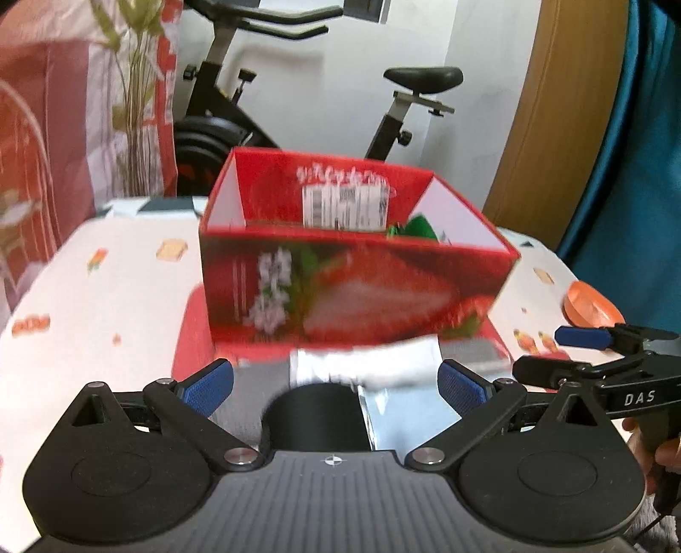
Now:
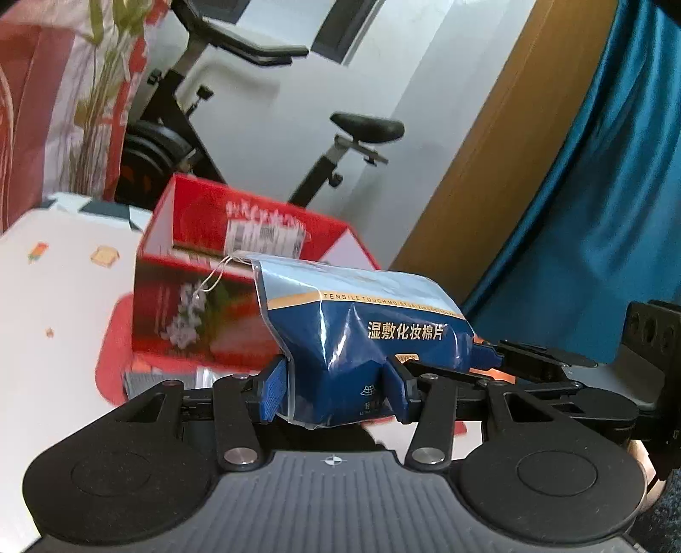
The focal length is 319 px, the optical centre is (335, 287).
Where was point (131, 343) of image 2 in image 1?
[210, 336]
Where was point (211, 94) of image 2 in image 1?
[254, 75]
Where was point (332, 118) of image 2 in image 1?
[386, 75]
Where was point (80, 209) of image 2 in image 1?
[138, 211]
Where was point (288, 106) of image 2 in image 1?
[337, 73]
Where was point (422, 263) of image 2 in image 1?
[511, 210]
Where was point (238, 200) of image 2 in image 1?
[309, 164]
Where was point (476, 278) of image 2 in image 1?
[566, 221]
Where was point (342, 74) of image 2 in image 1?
[383, 32]
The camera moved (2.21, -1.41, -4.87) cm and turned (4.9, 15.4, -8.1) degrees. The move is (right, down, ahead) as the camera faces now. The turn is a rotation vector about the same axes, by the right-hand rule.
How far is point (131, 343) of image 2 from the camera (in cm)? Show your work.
Match in image 1: (210, 336)
Lens distortion: too large to triangulate
Depth: about 30.3 cm
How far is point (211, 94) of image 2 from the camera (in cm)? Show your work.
Match in image 1: (254, 75)
Lens distortion: too large to triangulate
Depth: about 77.4 cm
